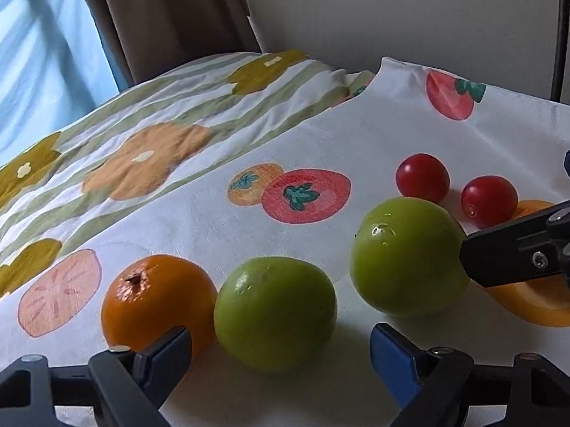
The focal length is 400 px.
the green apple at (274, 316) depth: 14.8 centimetres
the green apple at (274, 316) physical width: 4.9 centimetres
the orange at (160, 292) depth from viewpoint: 17.0 centimetres
